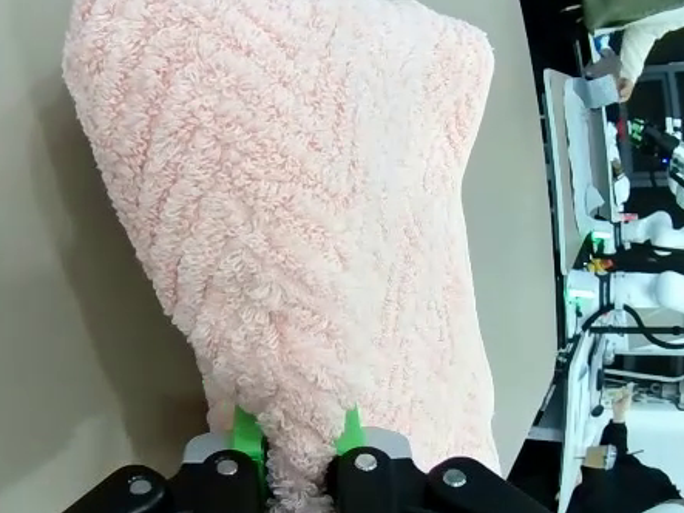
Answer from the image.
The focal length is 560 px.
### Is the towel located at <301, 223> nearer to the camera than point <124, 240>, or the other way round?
The towel located at <301, 223>

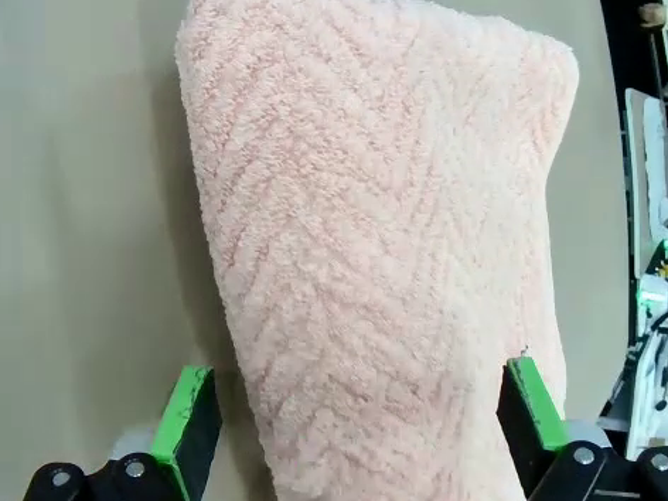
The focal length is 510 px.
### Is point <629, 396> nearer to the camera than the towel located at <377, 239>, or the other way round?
The towel located at <377, 239>

